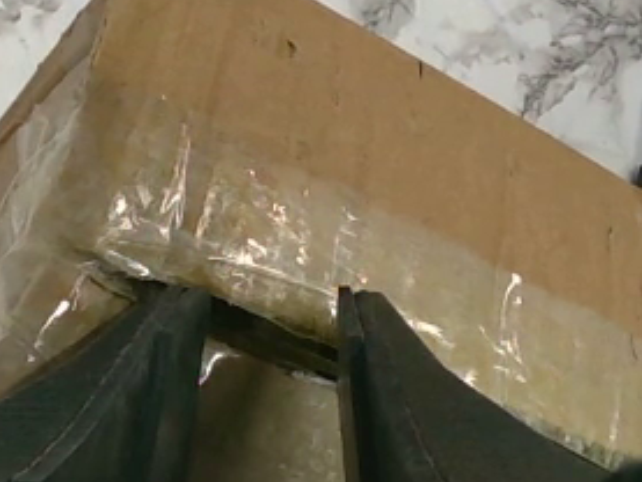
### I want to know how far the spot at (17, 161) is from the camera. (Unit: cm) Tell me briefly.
The distance from the camera to the spot at (17, 161) is 16.3 cm.

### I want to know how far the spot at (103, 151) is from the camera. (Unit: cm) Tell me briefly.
The distance from the camera to the spot at (103, 151) is 14.5 cm.

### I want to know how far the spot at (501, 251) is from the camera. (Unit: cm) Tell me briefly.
The distance from the camera to the spot at (501, 251) is 18.1 cm.

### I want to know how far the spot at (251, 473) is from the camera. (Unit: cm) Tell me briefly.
The distance from the camera to the spot at (251, 473) is 14.8 cm.

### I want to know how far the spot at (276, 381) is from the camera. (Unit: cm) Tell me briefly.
The distance from the camera to the spot at (276, 381) is 15.3 cm.

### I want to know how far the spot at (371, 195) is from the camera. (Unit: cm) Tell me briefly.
The distance from the camera to the spot at (371, 195) is 16.8 cm.

